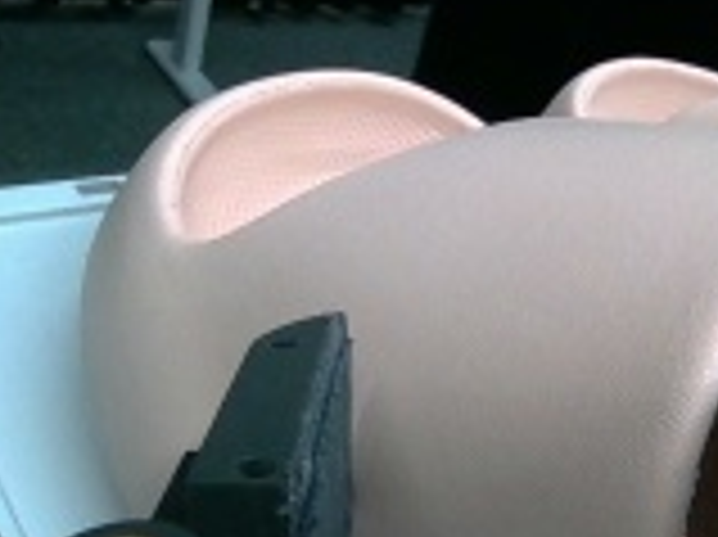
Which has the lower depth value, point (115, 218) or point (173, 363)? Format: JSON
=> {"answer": "point (173, 363)"}
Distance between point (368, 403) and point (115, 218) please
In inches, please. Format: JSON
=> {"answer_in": 3.4}
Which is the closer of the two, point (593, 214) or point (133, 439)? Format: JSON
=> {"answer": "point (593, 214)"}
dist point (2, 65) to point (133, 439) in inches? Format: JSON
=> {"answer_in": 79.9}
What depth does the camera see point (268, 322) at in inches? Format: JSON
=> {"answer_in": 4.9}
